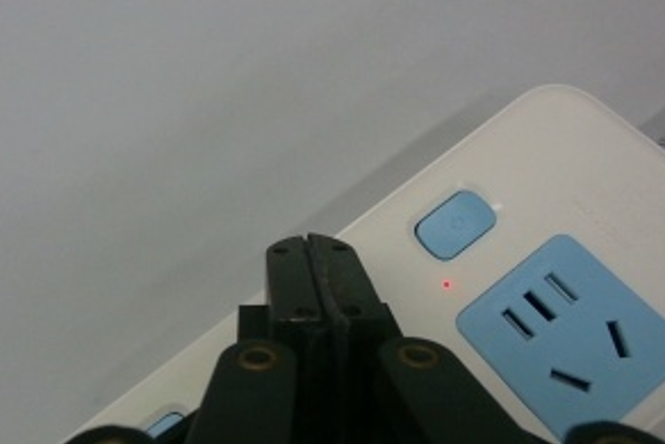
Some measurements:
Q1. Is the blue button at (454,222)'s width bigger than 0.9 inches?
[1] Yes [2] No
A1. 2

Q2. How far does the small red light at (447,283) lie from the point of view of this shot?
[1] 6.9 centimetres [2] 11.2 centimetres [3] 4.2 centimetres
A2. 2

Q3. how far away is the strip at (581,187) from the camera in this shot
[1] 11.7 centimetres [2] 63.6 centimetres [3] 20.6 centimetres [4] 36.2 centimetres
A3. 1

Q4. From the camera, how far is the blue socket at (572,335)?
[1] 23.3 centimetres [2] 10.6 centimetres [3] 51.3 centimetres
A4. 2

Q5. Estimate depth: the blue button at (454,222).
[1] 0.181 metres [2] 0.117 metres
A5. 2

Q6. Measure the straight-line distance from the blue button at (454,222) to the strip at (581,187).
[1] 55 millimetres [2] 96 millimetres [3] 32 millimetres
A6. 3

